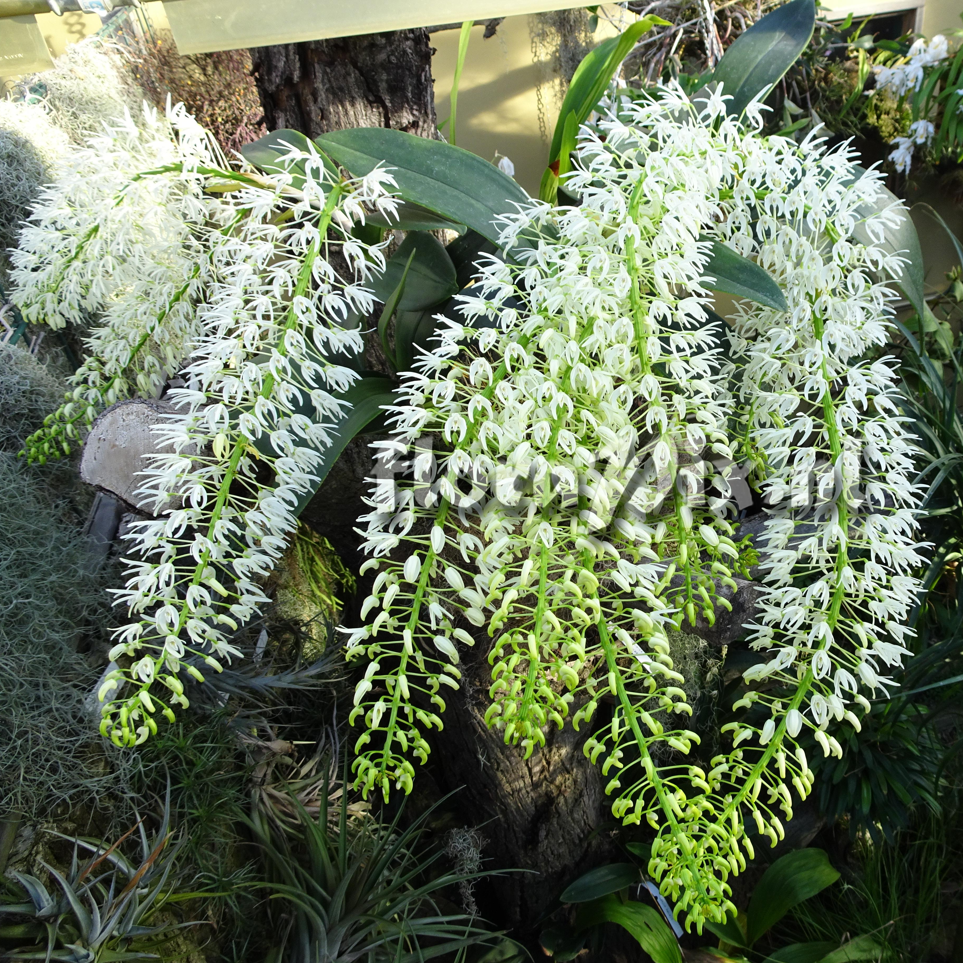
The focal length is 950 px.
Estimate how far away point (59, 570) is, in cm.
100.1
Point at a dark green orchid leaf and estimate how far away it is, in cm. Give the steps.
Location: (429, 174)
Endpoints: (321, 135), (514, 210)
Apparent size = √((514 - 321)² + (210 - 135)²) = 207 px
Physical size ≈ 15.0 cm
Distance from the camera = focal length × physical size / apparent size = 950 × 15.0 / 207 = 68.8 cm
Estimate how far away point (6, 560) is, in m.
0.94
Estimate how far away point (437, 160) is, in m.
0.70
